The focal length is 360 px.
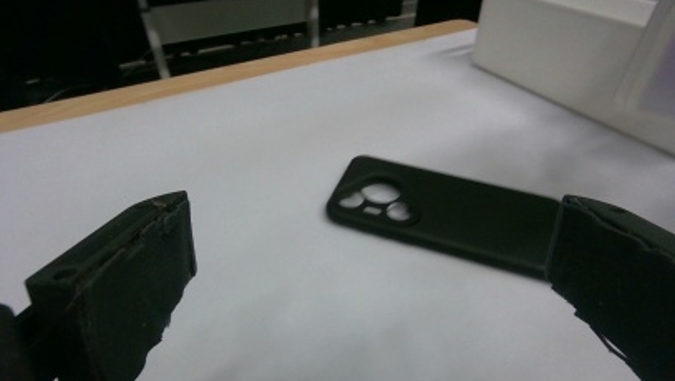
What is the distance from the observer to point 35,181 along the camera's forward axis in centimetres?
27.9

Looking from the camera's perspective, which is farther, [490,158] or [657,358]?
[490,158]

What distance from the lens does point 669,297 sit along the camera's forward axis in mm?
63

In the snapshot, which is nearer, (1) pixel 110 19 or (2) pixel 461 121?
(2) pixel 461 121

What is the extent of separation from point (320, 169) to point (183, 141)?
132 mm

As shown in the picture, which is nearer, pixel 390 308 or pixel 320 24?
pixel 390 308

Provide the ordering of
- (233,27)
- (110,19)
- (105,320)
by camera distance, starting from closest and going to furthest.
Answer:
(105,320) → (110,19) → (233,27)

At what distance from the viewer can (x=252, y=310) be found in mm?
201

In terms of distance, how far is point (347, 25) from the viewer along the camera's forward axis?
2.50 meters

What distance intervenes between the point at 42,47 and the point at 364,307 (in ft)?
6.16

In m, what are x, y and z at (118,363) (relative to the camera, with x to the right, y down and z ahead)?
(-0.039, 0.031, 0.063)

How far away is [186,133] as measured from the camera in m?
0.34

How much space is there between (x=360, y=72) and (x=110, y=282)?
1.408 ft

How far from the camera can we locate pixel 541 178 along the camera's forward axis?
29.8cm

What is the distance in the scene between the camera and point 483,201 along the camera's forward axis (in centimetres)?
26.0

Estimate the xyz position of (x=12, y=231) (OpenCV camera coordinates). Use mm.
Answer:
(-219, 27, 240)

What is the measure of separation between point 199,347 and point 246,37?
2257 mm

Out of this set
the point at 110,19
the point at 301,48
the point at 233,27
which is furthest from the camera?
the point at 301,48

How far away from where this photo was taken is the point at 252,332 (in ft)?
0.63

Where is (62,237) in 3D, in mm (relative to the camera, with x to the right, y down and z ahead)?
(-183, 32, 237)

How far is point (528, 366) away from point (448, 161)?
0.573 ft

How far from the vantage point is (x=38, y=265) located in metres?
0.22

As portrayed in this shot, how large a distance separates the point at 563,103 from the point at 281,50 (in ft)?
6.47
